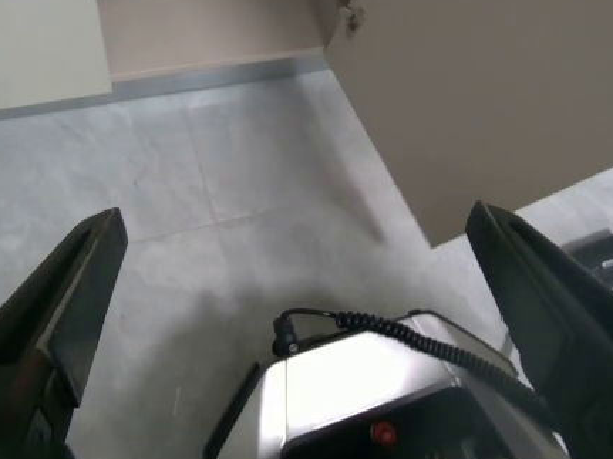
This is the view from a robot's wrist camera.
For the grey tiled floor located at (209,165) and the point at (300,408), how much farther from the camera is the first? by 30.4 centimeters
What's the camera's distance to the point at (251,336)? Looks like 78.5 centimeters.
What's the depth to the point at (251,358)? 77.3 centimeters, roughly.
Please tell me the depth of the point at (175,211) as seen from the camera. It's roughly 79.7 centimeters from the lens.
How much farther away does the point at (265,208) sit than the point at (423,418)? Just about 27.4 centimeters.
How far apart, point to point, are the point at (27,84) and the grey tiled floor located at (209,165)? Somewhere around 31.9 centimeters.
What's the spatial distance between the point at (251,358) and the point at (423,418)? I'd say 30.7 centimeters.
